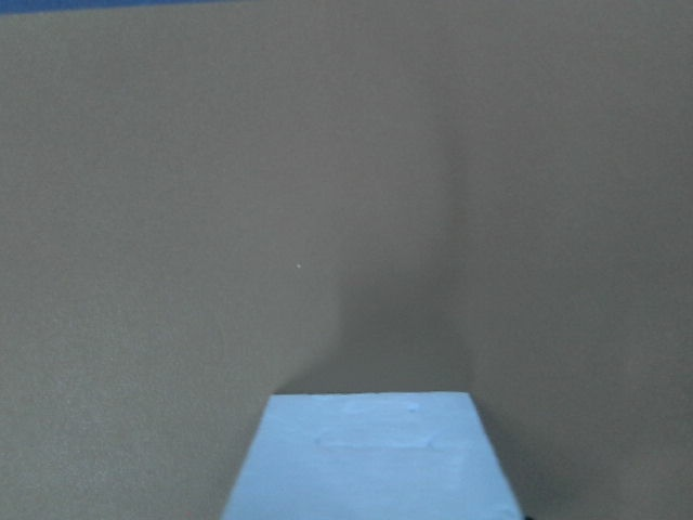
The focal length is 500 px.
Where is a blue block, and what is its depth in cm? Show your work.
Position in the image: (352, 455)
Endpoints: (247, 456), (494, 456)
Apparent size = 494 - 247 = 247 px
True size ≈ 6.0 cm
Depth = focal length × true size / apparent size = 500 × 6.0 / 247 = 12.1 cm
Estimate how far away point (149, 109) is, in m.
0.145
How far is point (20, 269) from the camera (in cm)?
15.6
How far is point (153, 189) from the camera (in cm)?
14.9
